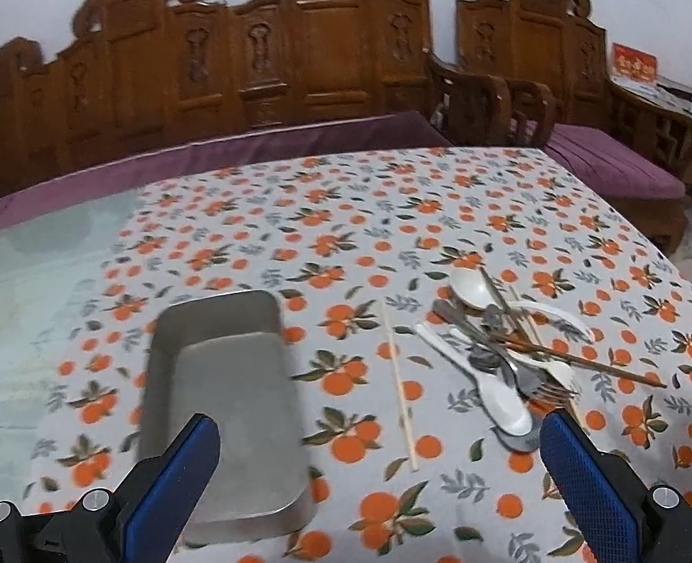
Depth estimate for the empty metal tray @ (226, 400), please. 0.327m
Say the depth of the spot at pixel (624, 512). 0.057m
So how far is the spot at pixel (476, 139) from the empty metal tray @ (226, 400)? 0.905m
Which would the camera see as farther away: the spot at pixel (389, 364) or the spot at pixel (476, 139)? The spot at pixel (476, 139)
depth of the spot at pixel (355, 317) 0.404m
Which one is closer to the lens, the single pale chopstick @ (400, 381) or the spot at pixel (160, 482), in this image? The spot at pixel (160, 482)
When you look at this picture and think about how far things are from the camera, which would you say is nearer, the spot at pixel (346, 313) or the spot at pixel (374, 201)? The spot at pixel (346, 313)
